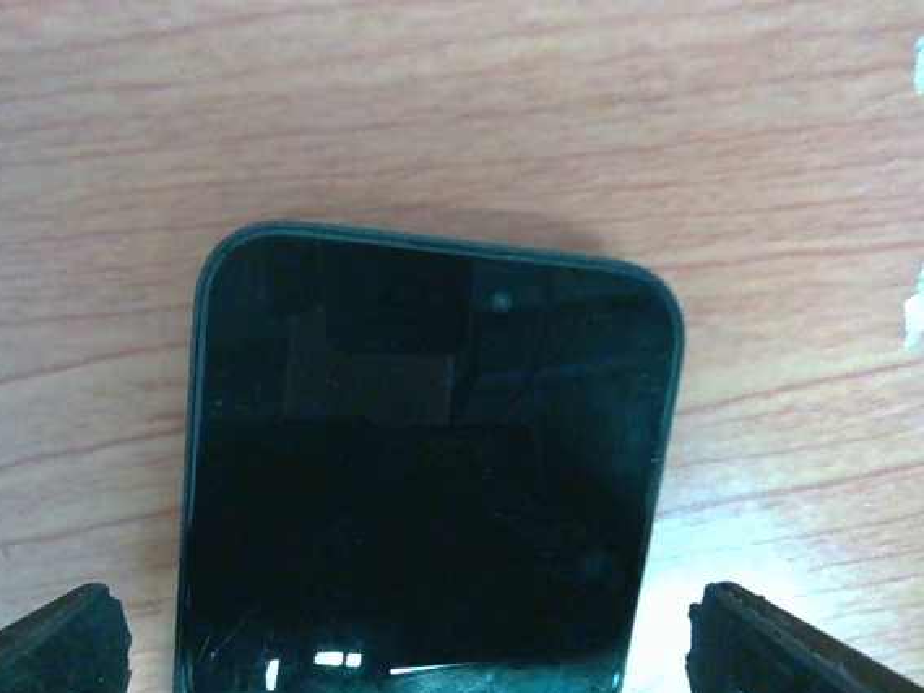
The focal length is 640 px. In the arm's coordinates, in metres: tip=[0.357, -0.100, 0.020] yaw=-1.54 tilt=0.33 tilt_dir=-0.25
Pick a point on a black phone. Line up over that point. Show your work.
Black phone: pixel (421, 455)
Where the gripper would land: (407, 621)
Gap right in the picture ≈ 0.003 m
Gap up in the picture ≈ 0.025 m
Picture right, in the arm's axes = (cos(yaw), sin(yaw)) = (cos(-1.54), sin(-1.54)) = (0.031, -1.000)
Picture up, in the arm's axes = (-sin(yaw), cos(yaw)) = (1.000, 0.031)
Move = gap right × picture right + gap up × picture up = 0.003 × (0.031, -1.000) + 0.025 × (1.000, 0.031) = (0.025, -0.002) m
Target = tip + move = (0.357, -0.100) + (0.025, -0.002) = (0.382, -0.102) m
Length of the move = √(0.025² + (-0.002)²) = 0.025 m
Lined up already (within 0.02 m)? 0.025 ≥ 0.02, so no
